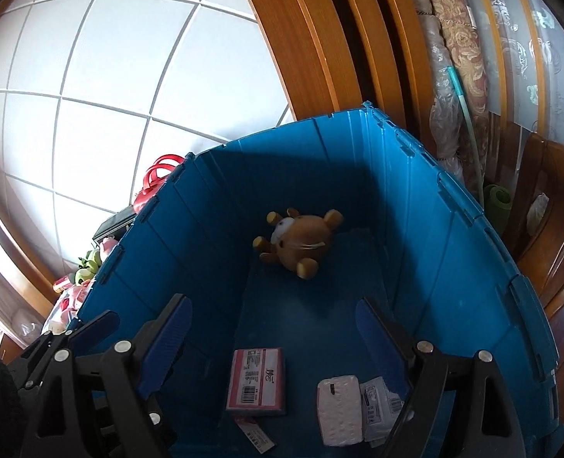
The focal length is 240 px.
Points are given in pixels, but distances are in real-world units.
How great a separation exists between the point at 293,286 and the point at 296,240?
0.395 feet

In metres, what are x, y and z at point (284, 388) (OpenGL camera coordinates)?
(0.007, -0.254, -0.319)

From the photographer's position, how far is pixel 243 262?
0.57 metres

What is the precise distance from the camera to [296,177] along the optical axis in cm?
51.3

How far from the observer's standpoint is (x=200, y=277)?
0.41 metres

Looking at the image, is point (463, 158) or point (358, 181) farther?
point (463, 158)

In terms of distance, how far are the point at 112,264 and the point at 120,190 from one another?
2.265ft

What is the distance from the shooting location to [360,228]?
0.57 meters

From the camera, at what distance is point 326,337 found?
40.1cm

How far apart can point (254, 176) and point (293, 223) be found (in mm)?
144

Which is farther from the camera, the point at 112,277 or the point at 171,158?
the point at 171,158

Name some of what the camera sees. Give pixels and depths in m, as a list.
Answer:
- smaller label packet (380, 403): 0.240 m

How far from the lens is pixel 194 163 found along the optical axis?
1.555ft

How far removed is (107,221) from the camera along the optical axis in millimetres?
788

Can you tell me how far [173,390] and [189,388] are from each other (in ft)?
0.11

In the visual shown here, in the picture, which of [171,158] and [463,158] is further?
[463,158]

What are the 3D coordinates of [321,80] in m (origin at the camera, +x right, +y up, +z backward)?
(0.118, 0.424, -0.580)

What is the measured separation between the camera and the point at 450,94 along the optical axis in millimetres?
575
